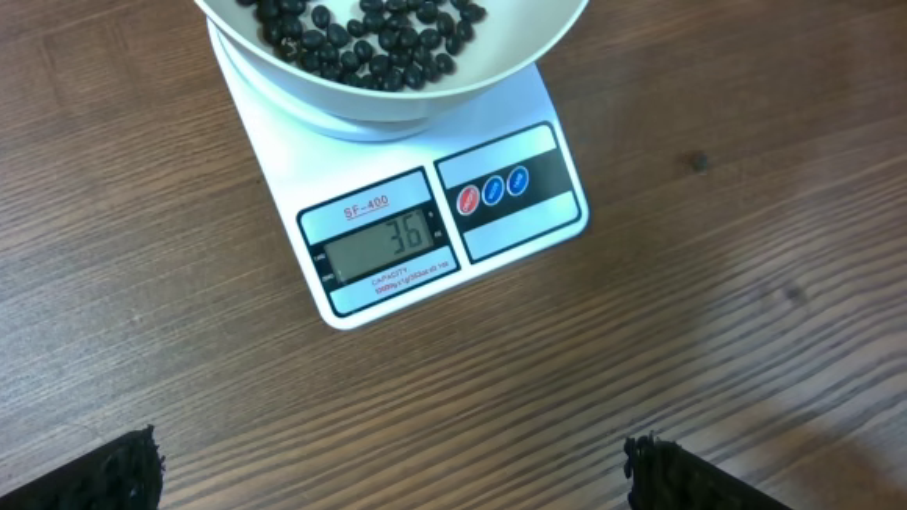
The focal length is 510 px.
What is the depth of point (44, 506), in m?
0.064
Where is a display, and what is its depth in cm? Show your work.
Location: (394, 240)
Endpoints: (332, 264), (426, 226)
Apparent size = sqrt((426 - 332)^2 + (264 - 226)^2) = 101 px
Real size: about 5.0 cm
Depth = focal length * real size / apparent size = 510 * 5.0 / 101 = 25.2 cm
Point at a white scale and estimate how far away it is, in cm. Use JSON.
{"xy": [418, 210], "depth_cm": 25.3}
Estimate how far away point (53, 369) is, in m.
0.240
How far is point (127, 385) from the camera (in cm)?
24.5
